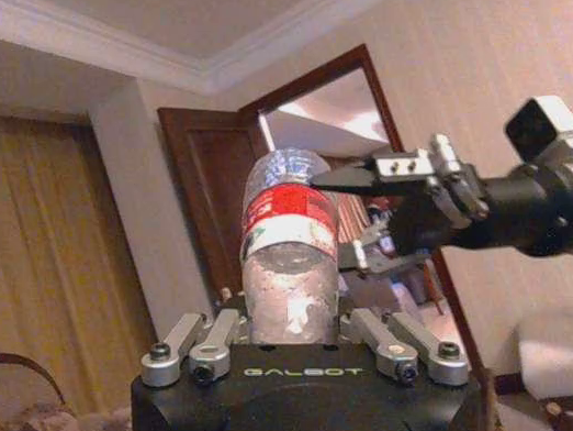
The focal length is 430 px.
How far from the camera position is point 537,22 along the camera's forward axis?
6.472 ft

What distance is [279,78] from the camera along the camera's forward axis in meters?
2.546

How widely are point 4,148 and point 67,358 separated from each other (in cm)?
113.6

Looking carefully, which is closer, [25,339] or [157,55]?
[25,339]

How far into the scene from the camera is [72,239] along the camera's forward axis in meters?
2.313

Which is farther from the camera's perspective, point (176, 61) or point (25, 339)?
point (176, 61)

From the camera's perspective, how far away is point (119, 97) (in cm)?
224.8

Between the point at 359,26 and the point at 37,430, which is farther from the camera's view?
the point at 359,26

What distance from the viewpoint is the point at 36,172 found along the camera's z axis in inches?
89.90

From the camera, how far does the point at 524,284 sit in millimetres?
2074

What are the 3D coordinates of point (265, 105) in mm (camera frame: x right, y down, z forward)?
(-131, -668, 2586)

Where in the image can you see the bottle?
(290, 256)

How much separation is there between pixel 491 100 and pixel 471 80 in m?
0.134

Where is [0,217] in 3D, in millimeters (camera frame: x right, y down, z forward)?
(-1401, 8, 2038)

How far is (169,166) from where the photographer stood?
2169 millimetres

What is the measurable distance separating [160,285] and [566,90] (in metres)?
2.119

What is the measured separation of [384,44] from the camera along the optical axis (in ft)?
7.337

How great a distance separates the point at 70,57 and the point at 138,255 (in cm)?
100.1
